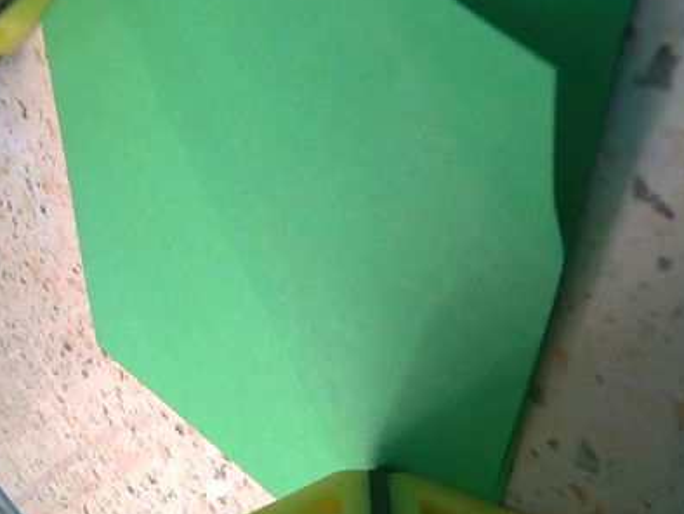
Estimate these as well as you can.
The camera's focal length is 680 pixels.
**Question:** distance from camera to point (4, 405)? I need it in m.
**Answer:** 0.232

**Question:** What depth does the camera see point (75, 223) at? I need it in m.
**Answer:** 0.135

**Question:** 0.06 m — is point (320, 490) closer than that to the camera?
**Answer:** no

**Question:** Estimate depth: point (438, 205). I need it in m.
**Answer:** 0.068

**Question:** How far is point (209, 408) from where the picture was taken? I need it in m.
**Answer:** 0.123

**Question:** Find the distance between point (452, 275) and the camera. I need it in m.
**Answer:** 0.070

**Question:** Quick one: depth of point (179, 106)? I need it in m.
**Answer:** 0.094

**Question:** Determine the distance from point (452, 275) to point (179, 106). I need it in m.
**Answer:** 0.047

